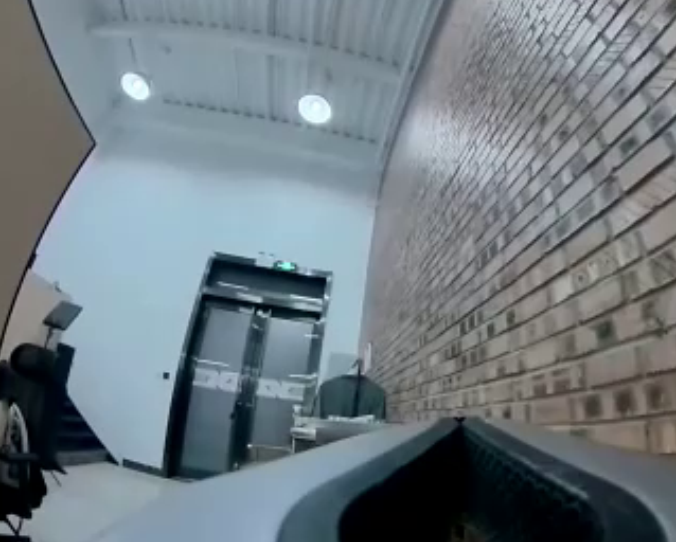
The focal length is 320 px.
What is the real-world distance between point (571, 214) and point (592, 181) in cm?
8.7

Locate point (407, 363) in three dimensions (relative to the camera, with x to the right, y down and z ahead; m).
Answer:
(0.362, 0.509, 1.690)

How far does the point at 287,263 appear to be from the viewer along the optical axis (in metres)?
4.73

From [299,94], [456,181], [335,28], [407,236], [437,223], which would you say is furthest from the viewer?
[299,94]

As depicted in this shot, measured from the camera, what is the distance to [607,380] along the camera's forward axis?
37.8 centimetres

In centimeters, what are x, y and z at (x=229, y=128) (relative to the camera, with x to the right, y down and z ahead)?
(-197.9, -243.7, 556.0)

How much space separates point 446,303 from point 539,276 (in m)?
0.62

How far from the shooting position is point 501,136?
3.117 ft

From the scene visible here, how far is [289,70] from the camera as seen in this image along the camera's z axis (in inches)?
182.93

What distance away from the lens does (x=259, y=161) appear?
5374 millimetres

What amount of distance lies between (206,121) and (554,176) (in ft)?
20.45

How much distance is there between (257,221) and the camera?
4958mm

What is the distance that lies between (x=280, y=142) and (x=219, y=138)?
3.457 feet

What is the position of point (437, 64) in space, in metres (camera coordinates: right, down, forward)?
(0.752, -1.825, 2.418)

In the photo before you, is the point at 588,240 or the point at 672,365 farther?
the point at 588,240

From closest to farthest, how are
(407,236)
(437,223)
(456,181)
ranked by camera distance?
1. (456,181)
2. (437,223)
3. (407,236)

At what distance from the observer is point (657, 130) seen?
318 millimetres

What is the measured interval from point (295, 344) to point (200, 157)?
3365 mm

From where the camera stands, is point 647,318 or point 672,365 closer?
point 672,365

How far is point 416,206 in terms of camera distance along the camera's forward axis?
2.14m

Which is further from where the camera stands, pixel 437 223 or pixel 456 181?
pixel 437 223

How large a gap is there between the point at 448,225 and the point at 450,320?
18.06 inches

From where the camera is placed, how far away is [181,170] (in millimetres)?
5120
